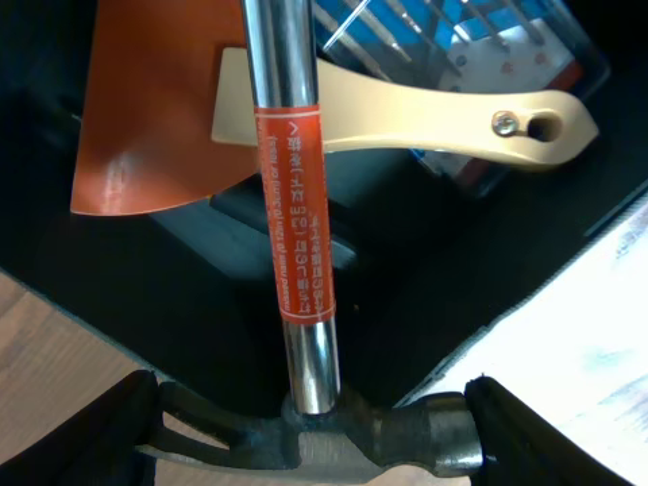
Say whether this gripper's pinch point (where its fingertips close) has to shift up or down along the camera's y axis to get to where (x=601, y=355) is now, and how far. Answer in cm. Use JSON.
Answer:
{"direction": "down", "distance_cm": 2.5}

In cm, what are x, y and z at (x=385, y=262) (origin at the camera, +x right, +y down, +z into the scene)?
(2.8, 0.9, 20.3)

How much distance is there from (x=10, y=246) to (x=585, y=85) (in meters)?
0.216

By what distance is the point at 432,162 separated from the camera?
0.185 meters

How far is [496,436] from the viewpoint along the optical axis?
78 mm

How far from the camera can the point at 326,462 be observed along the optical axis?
0.086 metres

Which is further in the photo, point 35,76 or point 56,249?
point 35,76

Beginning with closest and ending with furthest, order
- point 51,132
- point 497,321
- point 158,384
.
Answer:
point 158,384
point 497,321
point 51,132

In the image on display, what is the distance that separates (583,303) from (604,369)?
43 millimetres

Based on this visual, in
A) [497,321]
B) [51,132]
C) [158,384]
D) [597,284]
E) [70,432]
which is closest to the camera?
[70,432]

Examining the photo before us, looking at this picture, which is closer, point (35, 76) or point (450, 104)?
point (450, 104)

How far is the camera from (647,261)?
8.25 inches

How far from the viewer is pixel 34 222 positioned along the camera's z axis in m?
0.148

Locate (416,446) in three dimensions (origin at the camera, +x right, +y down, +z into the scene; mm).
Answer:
(18, 40, 86)

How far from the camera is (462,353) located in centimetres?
13.5

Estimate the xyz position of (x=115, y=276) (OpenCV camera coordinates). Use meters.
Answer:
(-0.076, 0.012, 0.157)

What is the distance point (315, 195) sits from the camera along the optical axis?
0.245ft

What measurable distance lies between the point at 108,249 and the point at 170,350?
0.049 m

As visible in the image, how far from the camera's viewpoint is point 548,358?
8.96 inches

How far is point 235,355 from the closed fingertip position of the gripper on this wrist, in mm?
83

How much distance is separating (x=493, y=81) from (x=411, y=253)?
79 millimetres

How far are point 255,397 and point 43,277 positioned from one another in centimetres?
8.1

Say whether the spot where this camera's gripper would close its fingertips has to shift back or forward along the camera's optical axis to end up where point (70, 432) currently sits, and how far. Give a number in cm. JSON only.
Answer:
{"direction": "back", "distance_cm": 2.9}

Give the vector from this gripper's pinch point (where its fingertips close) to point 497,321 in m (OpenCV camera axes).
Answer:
(0.054, -0.010, 0.037)

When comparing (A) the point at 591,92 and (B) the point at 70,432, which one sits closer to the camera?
(B) the point at 70,432

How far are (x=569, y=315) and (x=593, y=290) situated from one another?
1.6 centimetres

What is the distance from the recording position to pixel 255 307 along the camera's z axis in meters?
0.210
